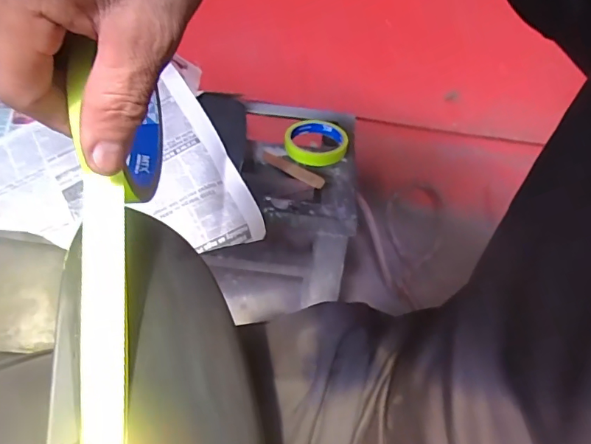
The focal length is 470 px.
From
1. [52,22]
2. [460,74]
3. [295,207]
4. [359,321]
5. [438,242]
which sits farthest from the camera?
[438,242]

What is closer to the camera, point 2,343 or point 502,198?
point 2,343

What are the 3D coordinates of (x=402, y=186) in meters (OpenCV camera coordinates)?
(0.238, -0.078, 1.034)

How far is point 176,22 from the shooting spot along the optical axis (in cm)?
18.1

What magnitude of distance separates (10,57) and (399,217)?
3.138ft

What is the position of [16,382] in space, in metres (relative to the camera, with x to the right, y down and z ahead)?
(-0.200, 0.115, 0.335)

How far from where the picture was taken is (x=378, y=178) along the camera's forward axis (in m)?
1.02

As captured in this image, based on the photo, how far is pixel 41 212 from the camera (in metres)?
0.56

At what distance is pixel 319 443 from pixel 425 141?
2.509 feet

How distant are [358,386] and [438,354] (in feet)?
0.34

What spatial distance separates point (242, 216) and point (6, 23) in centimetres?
41.4

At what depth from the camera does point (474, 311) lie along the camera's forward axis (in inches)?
10.23

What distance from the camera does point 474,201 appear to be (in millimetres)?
1065

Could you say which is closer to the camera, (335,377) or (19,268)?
(335,377)

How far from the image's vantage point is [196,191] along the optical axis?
561 millimetres

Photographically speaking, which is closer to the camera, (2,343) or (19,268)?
(2,343)

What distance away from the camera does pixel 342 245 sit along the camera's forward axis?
0.60 meters

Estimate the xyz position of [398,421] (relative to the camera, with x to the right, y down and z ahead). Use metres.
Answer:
(0.064, 0.125, 0.292)

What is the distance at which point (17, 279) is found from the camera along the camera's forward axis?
903mm

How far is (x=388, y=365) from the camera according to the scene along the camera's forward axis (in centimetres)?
39.3

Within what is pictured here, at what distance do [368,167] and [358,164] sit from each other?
2.5 cm

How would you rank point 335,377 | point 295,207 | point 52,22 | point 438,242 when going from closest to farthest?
point 52,22, point 335,377, point 295,207, point 438,242

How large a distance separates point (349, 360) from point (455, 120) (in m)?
0.71
